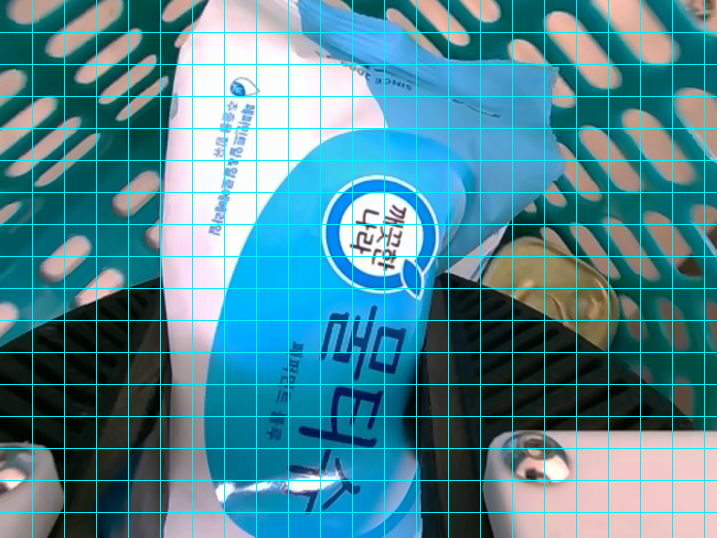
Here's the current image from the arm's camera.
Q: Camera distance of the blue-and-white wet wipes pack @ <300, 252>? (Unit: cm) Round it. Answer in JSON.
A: {"answer_cm": 10}
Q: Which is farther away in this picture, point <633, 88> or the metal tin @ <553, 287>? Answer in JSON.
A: {"answer": "metal tin @ <553, 287>"}
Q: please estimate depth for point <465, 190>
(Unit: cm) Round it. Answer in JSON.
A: {"answer_cm": 12}
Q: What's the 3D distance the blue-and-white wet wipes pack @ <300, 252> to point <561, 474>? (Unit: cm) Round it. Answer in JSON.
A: {"answer_cm": 6}
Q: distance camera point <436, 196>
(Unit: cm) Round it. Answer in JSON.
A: {"answer_cm": 11}
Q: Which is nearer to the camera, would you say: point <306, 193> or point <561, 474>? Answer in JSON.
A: {"answer": "point <561, 474>"}
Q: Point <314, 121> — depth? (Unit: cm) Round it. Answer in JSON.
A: {"answer_cm": 11}
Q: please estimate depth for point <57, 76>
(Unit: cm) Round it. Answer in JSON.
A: {"answer_cm": 14}
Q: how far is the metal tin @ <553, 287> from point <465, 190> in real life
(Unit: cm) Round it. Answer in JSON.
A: {"answer_cm": 11}
